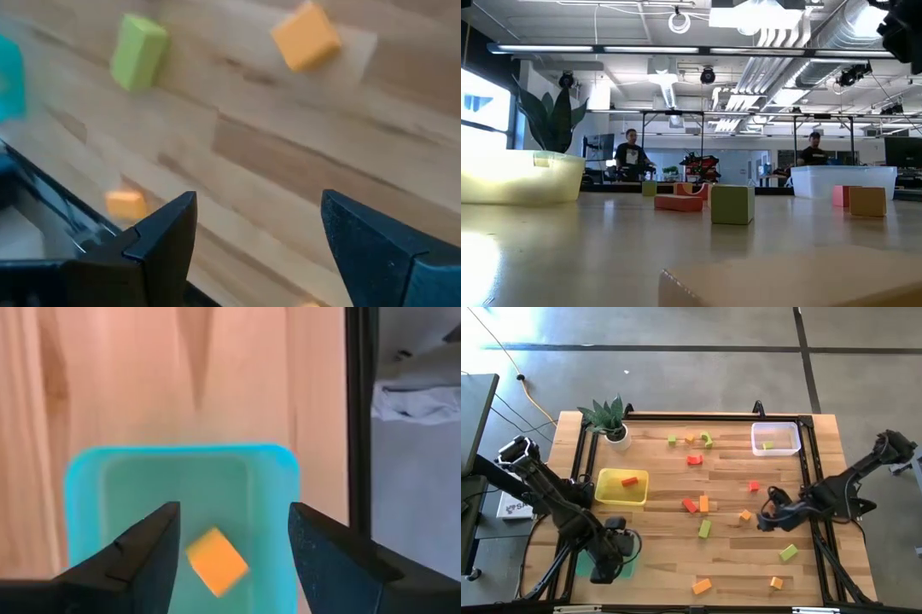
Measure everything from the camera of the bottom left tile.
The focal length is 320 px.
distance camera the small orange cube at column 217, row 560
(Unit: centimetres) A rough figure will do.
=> 22 centimetres
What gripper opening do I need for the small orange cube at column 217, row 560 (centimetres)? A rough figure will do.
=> 4 centimetres
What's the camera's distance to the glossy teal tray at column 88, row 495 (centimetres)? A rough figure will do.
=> 23 centimetres
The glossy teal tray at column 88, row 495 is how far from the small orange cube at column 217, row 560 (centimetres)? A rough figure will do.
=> 10 centimetres
